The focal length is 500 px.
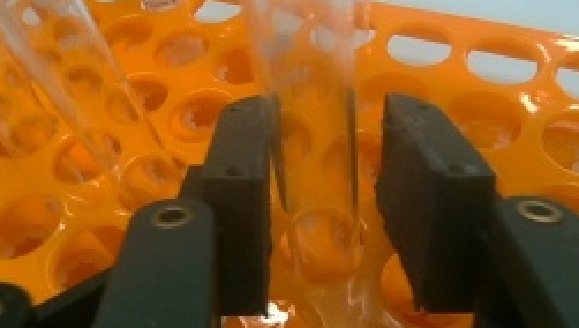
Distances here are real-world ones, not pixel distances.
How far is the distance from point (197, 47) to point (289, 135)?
85 millimetres

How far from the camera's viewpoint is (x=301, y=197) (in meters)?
0.088

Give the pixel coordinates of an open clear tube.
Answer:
(310,49)

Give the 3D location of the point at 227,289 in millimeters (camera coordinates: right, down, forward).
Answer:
(-9, 19, 77)

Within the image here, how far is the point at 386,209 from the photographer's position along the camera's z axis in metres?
0.092

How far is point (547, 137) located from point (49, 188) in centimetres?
12.2

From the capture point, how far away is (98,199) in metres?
0.121

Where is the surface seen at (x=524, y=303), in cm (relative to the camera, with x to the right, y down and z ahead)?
(2.8, 1.7, 6.1)

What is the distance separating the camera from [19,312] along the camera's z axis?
5.8 centimetres

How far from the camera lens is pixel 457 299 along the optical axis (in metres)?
0.080

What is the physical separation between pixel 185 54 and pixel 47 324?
0.107 metres

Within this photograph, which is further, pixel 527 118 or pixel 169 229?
pixel 527 118

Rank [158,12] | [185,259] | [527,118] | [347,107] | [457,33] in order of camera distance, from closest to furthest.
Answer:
[185,259] → [347,107] → [527,118] → [457,33] → [158,12]

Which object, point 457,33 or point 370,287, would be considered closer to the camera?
point 370,287

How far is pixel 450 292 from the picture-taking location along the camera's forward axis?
3.12 inches

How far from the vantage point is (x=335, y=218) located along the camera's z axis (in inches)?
3.56

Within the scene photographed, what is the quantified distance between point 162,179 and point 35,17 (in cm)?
4.9

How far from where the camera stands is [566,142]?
0.119 meters
